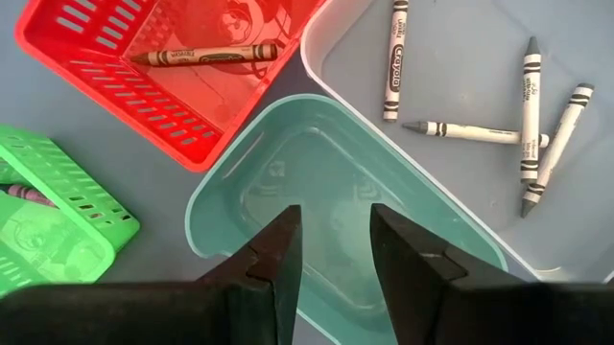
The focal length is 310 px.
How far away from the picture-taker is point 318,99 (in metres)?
0.145

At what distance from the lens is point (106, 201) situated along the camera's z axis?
19.7 centimetres

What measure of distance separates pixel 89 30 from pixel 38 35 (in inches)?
0.99

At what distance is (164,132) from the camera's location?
0.522 feet

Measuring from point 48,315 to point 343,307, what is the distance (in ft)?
0.656

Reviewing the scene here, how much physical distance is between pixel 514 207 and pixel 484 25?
0.387 ft

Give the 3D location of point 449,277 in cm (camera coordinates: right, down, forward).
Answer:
(2.8, 2.0, 6.0)

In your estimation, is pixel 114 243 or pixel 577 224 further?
pixel 577 224

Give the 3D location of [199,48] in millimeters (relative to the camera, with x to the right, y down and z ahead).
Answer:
(-66, -77, 192)

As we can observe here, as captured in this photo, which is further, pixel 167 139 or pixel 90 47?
pixel 90 47

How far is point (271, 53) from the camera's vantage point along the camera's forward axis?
19.2 cm

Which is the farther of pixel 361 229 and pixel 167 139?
pixel 361 229

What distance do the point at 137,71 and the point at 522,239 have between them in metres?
0.274

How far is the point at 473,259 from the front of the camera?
67 mm

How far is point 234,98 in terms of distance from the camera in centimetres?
20.1

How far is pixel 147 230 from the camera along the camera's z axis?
215mm

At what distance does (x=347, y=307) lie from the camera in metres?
0.213

